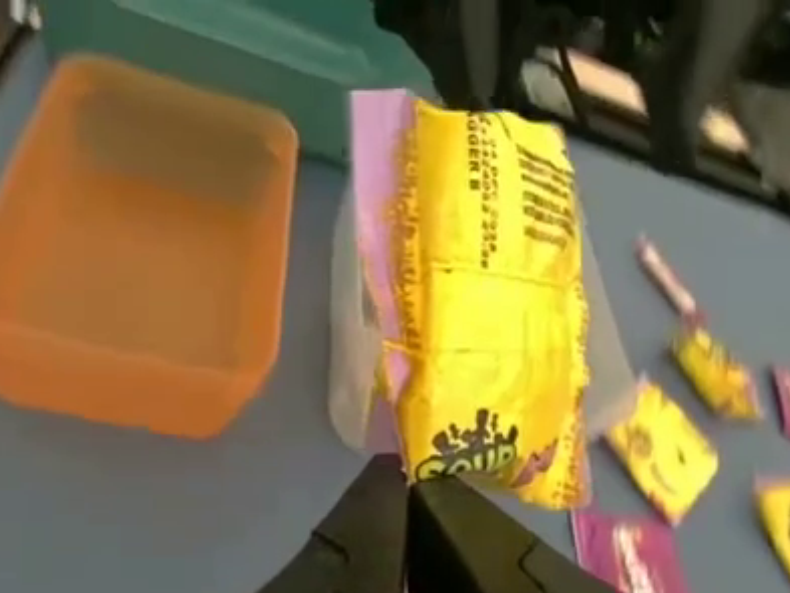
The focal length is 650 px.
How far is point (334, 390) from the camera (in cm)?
34.2
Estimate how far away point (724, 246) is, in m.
0.607
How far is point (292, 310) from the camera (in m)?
0.380
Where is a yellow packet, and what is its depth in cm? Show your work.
Location: (487, 254)
Endpoints: (485, 478), (491, 114)
Size in pixels = √((491 - 485)² + (478 - 114)²) = 364 px
Actual size ≈ 6.3 cm
Depth = focal length × actual size / size in pixels = 650 × 6.3 / 364 = 11.2 cm
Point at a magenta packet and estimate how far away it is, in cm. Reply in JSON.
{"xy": [626, 543], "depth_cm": 36.7}
